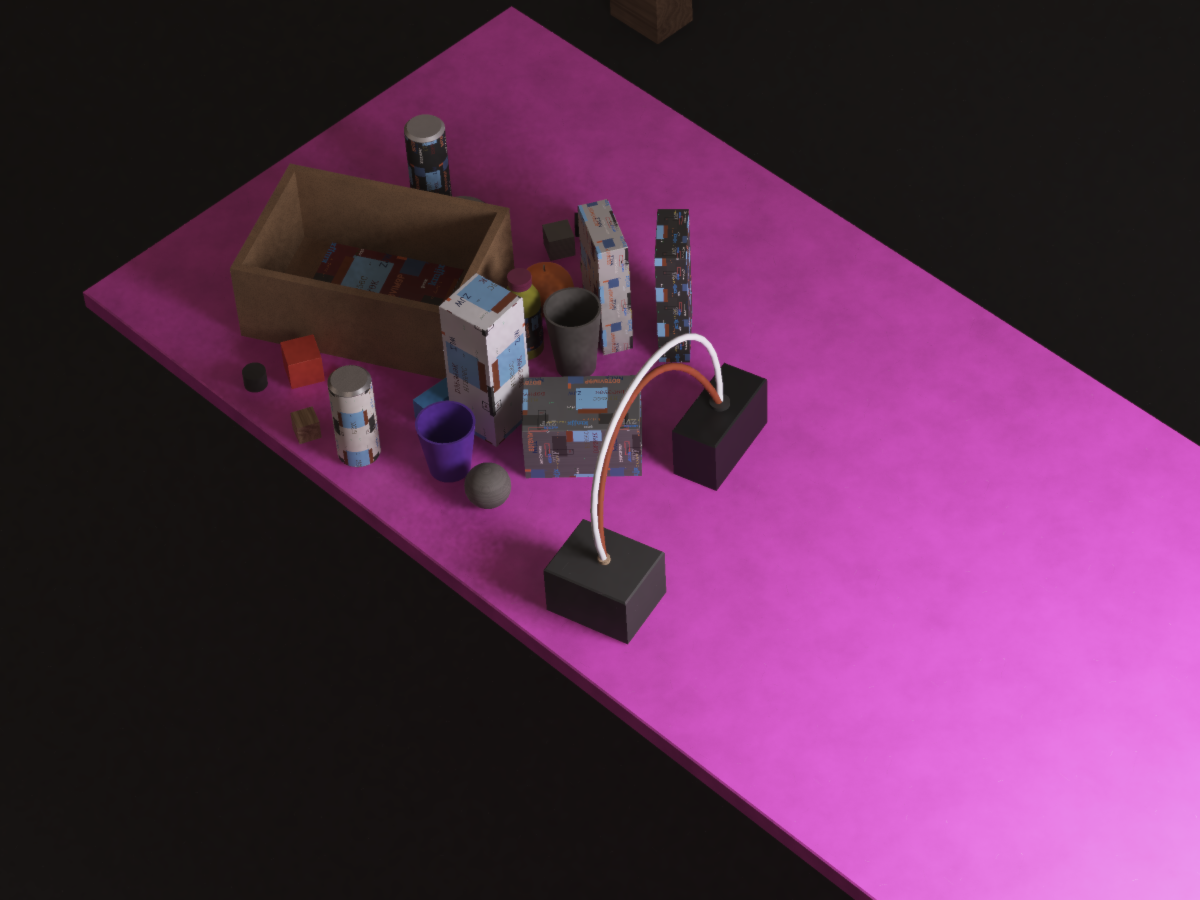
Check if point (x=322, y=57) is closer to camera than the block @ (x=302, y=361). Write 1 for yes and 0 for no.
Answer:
0
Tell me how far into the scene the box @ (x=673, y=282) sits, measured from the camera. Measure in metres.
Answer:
Looks like 4.26 m.
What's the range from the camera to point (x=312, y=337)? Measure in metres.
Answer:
Depth: 4.36 m.
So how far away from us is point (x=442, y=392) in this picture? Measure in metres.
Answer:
Maybe 4.30 m.
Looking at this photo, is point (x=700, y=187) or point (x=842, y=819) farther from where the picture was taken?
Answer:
Point (x=700, y=187), it's more distant.
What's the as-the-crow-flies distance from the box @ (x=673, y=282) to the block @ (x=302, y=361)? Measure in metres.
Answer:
It comes to 0.48 m.
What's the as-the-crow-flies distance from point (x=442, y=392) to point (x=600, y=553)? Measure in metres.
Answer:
Just about 0.38 m.
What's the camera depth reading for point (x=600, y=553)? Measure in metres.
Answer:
It's about 4.03 m away.
